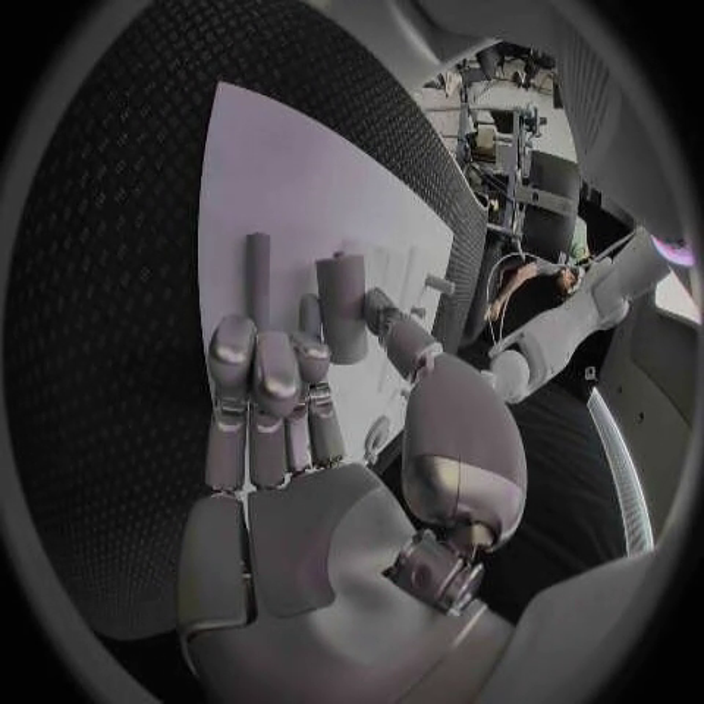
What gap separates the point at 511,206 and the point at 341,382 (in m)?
1.267

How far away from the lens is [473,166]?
89.8 cm

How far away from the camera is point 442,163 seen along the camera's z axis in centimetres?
23.3

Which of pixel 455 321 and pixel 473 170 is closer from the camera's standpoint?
pixel 455 321

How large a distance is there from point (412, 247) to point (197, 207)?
23.2 cm

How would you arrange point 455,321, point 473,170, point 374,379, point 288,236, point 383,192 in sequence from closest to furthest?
point 288,236, point 383,192, point 374,379, point 455,321, point 473,170

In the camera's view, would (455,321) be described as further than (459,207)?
Yes

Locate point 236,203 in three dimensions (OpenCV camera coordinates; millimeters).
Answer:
(-67, -70, 95)

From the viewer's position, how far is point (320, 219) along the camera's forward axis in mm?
138

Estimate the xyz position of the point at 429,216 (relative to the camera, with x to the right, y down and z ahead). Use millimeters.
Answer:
(115, -152, 243)

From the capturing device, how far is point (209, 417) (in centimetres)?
12.9

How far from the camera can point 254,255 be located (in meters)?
0.101

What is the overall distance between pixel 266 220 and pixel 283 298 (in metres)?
0.047

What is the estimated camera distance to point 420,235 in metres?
0.240

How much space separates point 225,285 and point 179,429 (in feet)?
0.310

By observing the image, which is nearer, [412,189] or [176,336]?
[176,336]

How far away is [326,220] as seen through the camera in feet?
0.467

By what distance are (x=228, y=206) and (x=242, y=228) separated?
15mm

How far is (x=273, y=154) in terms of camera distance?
0.098 metres

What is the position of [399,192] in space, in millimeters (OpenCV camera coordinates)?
(57, -139, 188)

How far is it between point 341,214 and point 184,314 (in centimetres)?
13.1

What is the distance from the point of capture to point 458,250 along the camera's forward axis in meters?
0.372

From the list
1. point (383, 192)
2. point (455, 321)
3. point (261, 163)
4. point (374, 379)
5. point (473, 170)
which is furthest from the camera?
point (473, 170)
